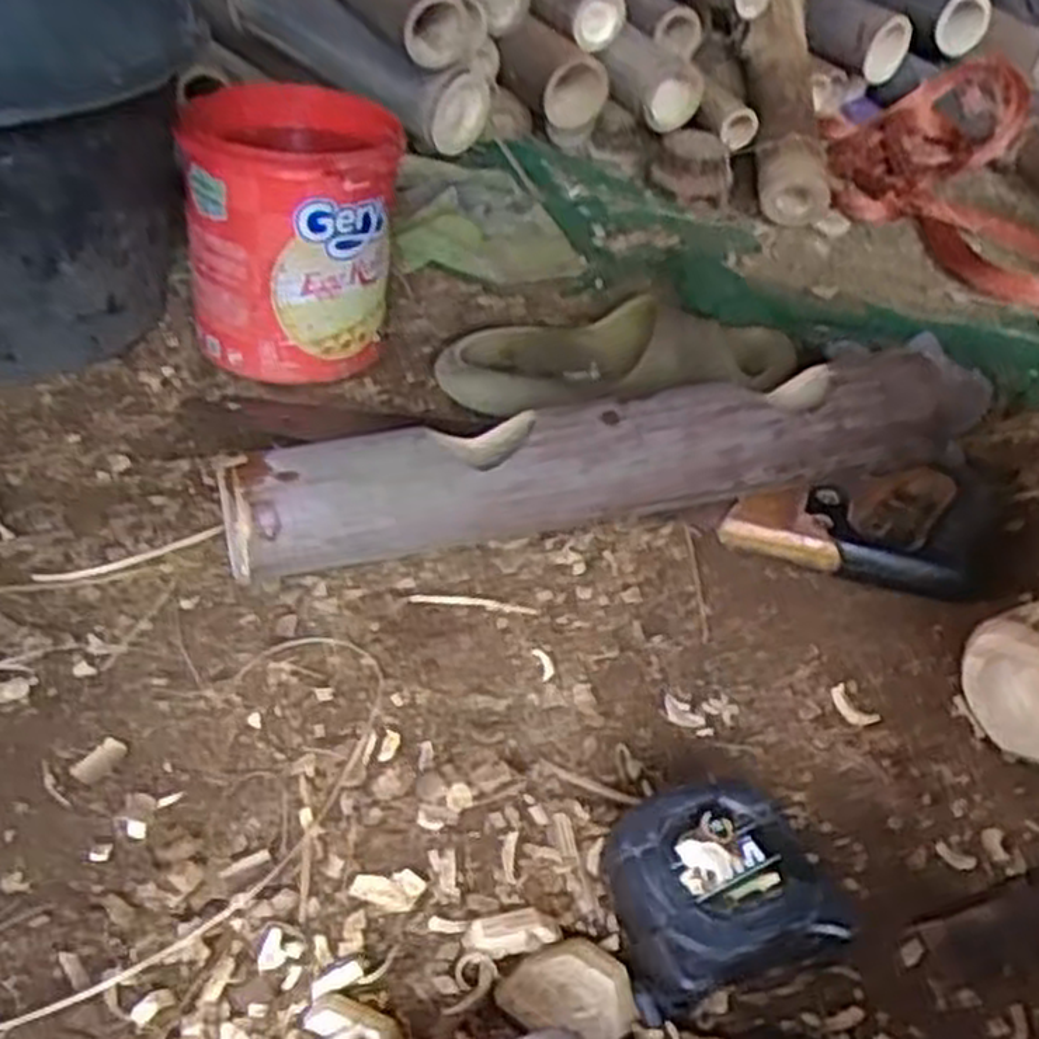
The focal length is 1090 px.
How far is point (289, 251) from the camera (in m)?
0.67
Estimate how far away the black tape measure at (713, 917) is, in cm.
44.3
